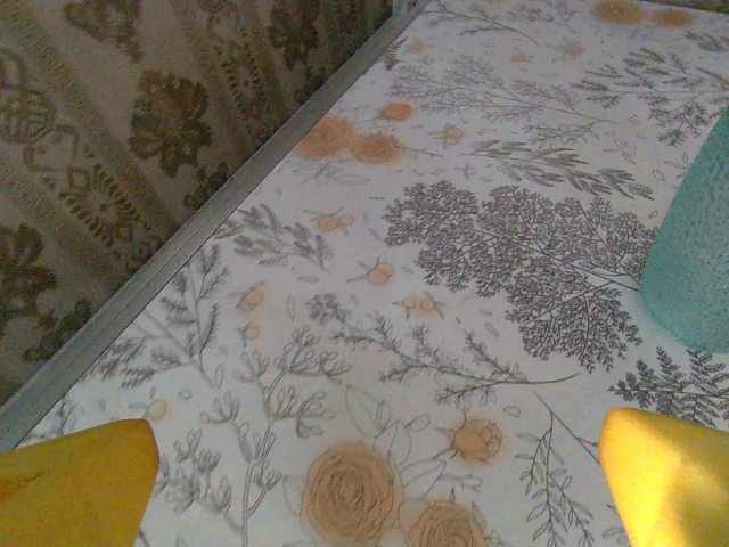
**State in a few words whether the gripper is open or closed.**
It is open.

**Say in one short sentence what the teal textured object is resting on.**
The teal object is on a white surface with a floral print.

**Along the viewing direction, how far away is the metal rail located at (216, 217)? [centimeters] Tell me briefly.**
The metal rail located at (216, 217) sits 27.5 cm from the camera.

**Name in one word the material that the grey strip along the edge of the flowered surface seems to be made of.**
Metal

